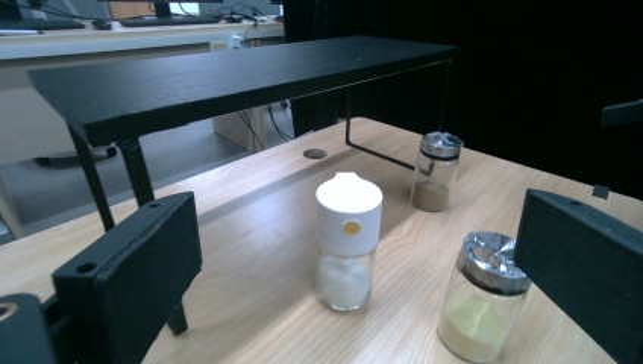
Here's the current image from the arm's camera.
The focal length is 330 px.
Input: The yellow jar near (483, 296) nearer to the lens than the brown jar near (435, 172)?
A) No
B) Yes
Output: B)
Input: If I'm looking through this camera, how far away is the white-capped jar near (348, 241)?
A) 73 centimetres
B) 19 centimetres
C) 46 centimetres
D) 30 centimetres
Output: D)
Input: distance the brown jar near (435, 172) and the white-capped jar near (348, 241)
A) 46 centimetres
B) 25 centimetres
Output: B)
Input: Is point (498, 226) more than 30 centimetres from where the picture was taken?
A) Yes
B) No
Output: A)
Input: What is the direct line distance between the yellow jar near (483, 296) and point (29, 181)?
A) 134 centimetres
B) 227 centimetres
Output: B)
Input: Depth comparison between point (40, 53) and point (240, 216): which is farther?
A) point (40, 53)
B) point (240, 216)
Output: A)
Input: Could you check which is nearer to the camera, point (372, 310) or point (29, 181)?
A) point (372, 310)
B) point (29, 181)
Output: A)
Input: What's the camera's distance to point (131, 25)?
A) 148 centimetres
B) 101 centimetres
Output: A)
